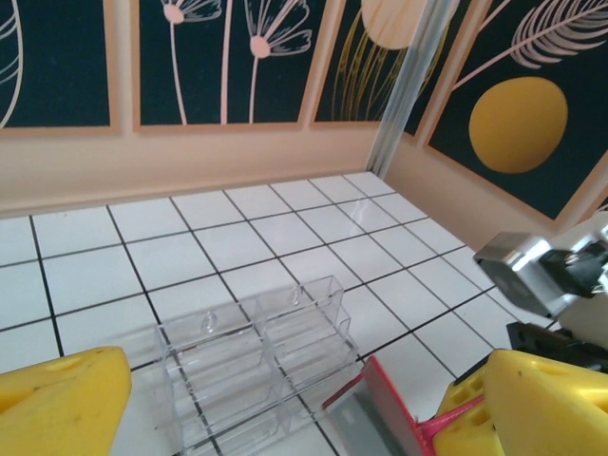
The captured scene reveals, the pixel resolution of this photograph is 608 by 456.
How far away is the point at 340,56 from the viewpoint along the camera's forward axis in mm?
730

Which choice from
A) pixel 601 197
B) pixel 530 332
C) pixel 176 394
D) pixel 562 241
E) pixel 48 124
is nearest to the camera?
pixel 562 241

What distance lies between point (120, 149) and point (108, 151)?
17mm

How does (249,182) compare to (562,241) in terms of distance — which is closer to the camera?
(562,241)

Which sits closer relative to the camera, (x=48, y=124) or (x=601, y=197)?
(x=48, y=124)

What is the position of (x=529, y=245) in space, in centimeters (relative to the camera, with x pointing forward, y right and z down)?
(19.0, 11.6, 0.8)

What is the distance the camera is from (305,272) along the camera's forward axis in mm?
575

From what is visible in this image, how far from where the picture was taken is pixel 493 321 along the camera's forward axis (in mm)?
586

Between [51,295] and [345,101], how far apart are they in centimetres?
64.2

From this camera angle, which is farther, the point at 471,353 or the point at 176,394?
the point at 471,353

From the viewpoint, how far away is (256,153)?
2.470 ft

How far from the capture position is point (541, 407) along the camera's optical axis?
7.2 centimetres

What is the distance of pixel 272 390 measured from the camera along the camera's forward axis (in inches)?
15.97

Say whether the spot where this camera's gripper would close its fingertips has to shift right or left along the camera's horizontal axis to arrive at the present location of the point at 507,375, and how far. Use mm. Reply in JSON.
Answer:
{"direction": "right", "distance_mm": 45}

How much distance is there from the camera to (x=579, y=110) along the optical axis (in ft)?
2.064

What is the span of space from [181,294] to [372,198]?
1.597 ft

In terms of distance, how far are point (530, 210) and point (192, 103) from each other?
0.649 meters

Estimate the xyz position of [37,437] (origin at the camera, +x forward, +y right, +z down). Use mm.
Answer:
(64, -45, 35)

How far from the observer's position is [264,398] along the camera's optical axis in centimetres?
39.6

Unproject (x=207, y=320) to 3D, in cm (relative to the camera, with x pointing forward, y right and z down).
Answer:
(45.8, -11.6, 11.0)

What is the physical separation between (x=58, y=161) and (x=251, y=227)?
0.303 meters

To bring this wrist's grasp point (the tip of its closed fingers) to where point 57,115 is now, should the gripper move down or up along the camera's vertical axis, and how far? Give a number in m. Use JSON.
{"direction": "up", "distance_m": 0.194}

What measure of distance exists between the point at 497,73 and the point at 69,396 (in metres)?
0.845

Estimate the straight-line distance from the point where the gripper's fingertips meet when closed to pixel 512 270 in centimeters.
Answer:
14.5

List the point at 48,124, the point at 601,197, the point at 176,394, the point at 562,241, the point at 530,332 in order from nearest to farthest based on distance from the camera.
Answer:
the point at 562,241 → the point at 530,332 → the point at 176,394 → the point at 48,124 → the point at 601,197

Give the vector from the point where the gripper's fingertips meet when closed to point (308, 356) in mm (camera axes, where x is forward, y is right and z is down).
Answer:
(359, 6, 118)

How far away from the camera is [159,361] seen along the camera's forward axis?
402 mm
